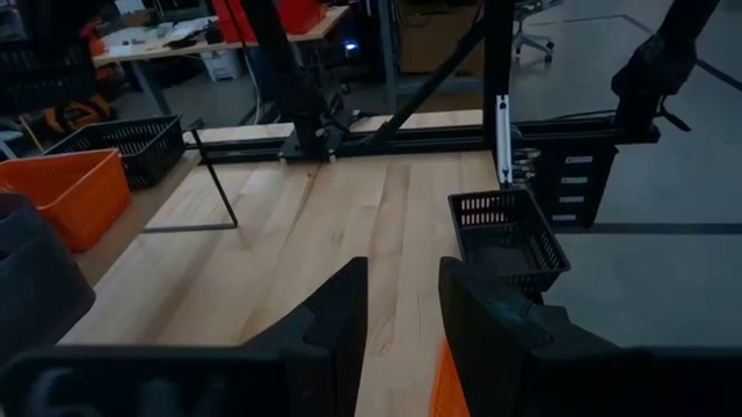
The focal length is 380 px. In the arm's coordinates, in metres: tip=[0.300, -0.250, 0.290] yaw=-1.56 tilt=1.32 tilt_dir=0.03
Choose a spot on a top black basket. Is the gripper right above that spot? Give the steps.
Top black basket: at (44, 81)
Where the gripper would land: below the image
Offset right in the image: about -0.310 m
Offset up in the image: about 0.268 m
Image right, in the arm's axes = (cos(yaw), sin(yaw)) = (cos(-1.56), sin(-1.56)) = (0.011, -1.000)
Image up, in the arm's axes = (-sin(yaw), cos(yaw)) = (1.000, 0.011)
Move = offset right * image right + offset up * image up = -0.310 * (0.011, -1.000) + 0.268 * (1.000, 0.011) = (0.265, 0.313) m
Target = tip + move = (0.300, -0.250) + (0.265, 0.313) = (0.565, 0.063) m
Distance to move = sqrt(0.265^2 + 0.313^2) = 0.410 m
Lined up (within 0.02 m)? 0.410 >= 0.02, so no
